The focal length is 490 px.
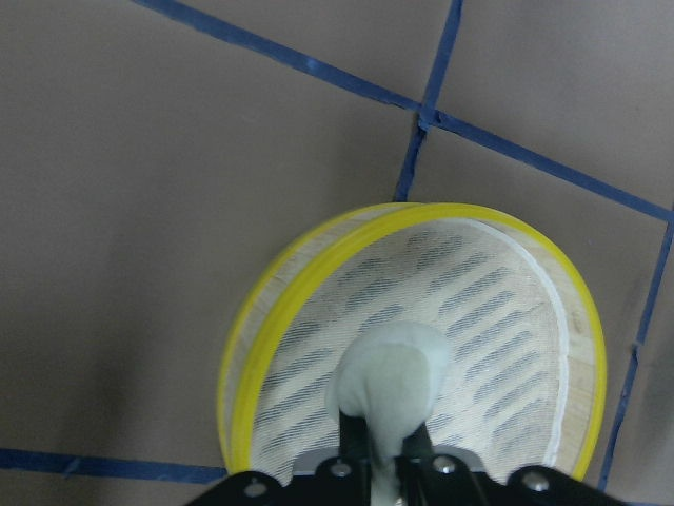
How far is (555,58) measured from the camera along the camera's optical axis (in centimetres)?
33.8

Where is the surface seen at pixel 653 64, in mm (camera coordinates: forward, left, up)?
(372, -240, 146)

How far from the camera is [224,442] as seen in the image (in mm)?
249

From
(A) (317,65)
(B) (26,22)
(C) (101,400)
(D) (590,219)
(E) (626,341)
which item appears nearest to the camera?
(B) (26,22)

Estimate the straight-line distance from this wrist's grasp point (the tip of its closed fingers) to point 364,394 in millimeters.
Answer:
18

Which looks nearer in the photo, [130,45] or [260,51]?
[130,45]

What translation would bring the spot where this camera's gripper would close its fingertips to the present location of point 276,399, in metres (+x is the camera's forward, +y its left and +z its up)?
(0.098, 0.046, -0.019)

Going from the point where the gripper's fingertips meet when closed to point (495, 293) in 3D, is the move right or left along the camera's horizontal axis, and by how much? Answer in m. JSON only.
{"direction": "right", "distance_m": 0.080}

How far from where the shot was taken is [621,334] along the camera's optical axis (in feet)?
1.264

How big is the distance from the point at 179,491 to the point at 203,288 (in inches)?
4.51

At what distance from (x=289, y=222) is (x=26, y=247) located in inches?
5.15

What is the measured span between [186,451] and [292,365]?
79 mm

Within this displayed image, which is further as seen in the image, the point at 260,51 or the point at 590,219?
the point at 590,219

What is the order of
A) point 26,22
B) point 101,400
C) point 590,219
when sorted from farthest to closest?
1. point 590,219
2. point 101,400
3. point 26,22

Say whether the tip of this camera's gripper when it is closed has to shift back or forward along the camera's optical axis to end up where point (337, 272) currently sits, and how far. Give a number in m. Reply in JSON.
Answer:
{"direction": "forward", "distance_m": 0.099}

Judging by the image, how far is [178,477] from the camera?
270 millimetres

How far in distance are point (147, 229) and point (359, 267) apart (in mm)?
113

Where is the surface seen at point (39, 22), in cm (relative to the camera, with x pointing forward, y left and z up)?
(22.9, 14.2, 10.9)

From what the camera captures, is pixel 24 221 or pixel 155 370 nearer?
pixel 24 221

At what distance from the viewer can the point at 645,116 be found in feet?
1.225

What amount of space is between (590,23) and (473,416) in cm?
28.5

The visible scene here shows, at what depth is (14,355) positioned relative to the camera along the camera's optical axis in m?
0.238

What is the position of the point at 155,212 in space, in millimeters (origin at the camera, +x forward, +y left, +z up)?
(255, 96, 22)

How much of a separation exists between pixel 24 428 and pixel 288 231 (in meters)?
0.166

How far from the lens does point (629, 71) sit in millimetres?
364

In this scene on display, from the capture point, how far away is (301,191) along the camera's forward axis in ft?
0.923

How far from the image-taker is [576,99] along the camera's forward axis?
0.348m
